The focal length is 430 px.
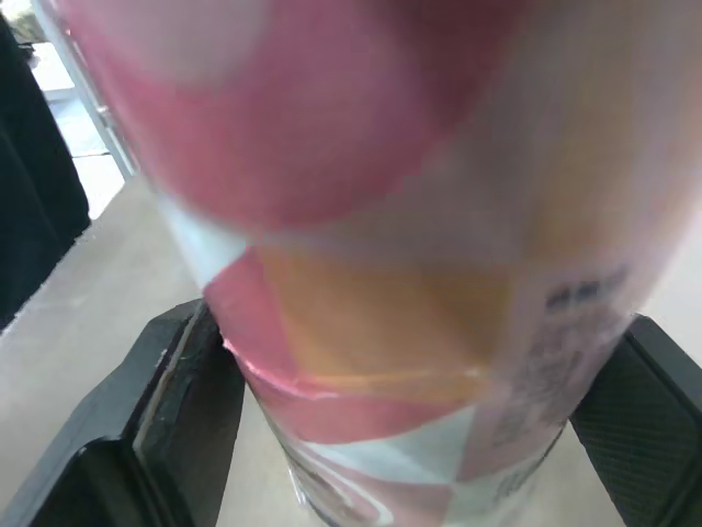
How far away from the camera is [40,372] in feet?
0.461

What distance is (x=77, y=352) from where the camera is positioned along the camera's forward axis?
0.145 meters

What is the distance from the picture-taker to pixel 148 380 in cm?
6.1

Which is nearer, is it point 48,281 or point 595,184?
point 595,184

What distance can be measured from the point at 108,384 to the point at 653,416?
79mm

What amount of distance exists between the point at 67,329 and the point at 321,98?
15.4 cm

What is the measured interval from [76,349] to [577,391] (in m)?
0.153

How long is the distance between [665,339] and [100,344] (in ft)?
0.522

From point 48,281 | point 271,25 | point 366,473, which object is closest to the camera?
point 271,25

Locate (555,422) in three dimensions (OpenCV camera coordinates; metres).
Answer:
(0.032, 0.025, 0.067)

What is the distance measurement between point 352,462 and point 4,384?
0.453 ft

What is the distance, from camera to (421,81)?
4.3cm

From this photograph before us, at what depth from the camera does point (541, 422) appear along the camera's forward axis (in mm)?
63

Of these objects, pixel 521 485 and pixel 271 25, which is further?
pixel 521 485

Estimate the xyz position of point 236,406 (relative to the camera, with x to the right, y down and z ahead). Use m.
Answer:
(-0.021, 0.026, 0.077)

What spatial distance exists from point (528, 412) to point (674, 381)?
2.2 centimetres

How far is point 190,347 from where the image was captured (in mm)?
67

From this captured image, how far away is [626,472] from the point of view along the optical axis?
2.63 inches

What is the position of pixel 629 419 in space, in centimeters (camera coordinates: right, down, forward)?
(4.3, 2.4, 6.6)

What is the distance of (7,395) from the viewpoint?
0.135 m

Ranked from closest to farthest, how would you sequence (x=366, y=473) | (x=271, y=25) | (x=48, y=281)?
(x=271, y=25) < (x=366, y=473) < (x=48, y=281)

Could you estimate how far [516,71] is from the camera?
44 mm

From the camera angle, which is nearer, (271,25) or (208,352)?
(271,25)
